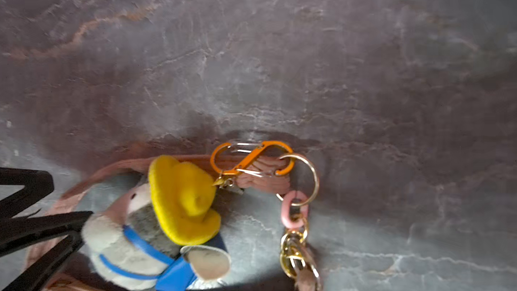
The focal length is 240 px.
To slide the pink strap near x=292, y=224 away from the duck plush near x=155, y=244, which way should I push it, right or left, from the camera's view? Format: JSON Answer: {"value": "right"}
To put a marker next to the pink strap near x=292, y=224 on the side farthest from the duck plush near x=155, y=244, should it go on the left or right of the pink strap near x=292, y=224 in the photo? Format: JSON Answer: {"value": "right"}
